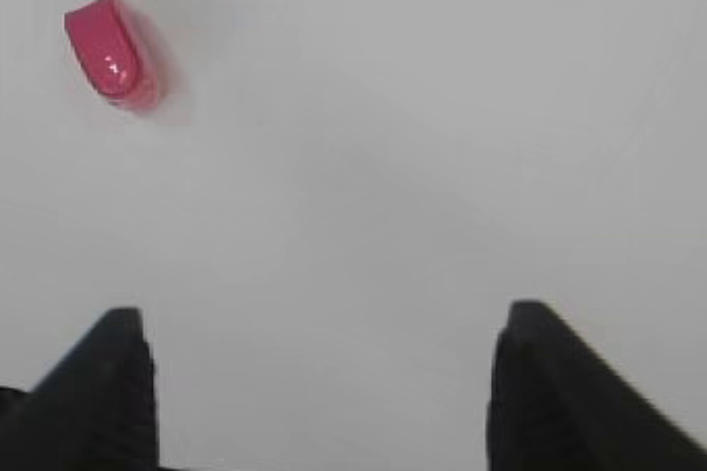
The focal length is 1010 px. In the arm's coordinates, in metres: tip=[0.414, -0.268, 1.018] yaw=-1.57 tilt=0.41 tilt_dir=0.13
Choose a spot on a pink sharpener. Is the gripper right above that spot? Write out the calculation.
Pink sharpener: at (119, 65)
Spot straight below the gripper: (342, 180)
Gap right in the picture ≈ -0.071 m
Gap up in the picture ≈ 0.039 m
Picture right, in the arm's axes = (cos(yaw), sin(yaw)) = (cos(-1.57), sin(-1.57)) = (0.001, -1.000)
Picture up, in the arm's axes = (-sin(yaw), cos(yaw)) = (1.000, 0.001)
Move = gap right × picture right + gap up × picture up = -0.071 × (0.001, -1.000) + 0.039 × (1.000, 0.001) = (0.039, 0.071) m
Goal = tip + move = (0.414, -0.268) + (0.039, 0.071) = (0.453, -0.197) m
Length of the move = √(0.039² + 0.071²) = 0.081 m
Lined up (within 0.02 m)? 0.081 ≥ 0.02, so no
